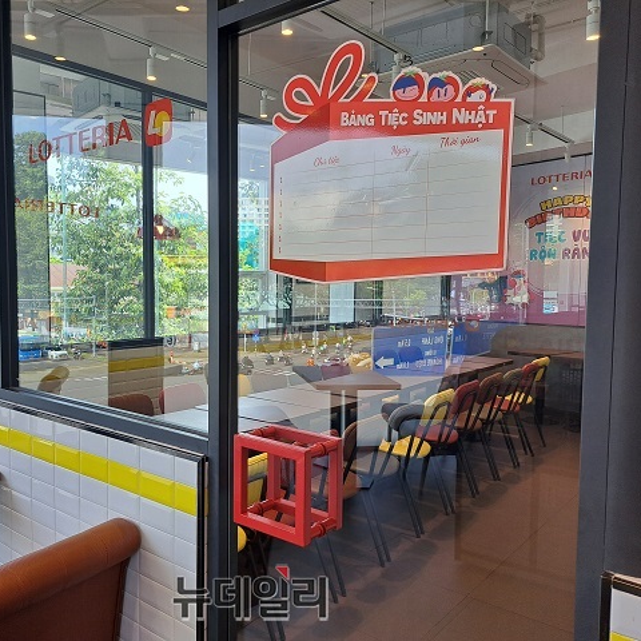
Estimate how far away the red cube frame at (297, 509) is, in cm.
138.5
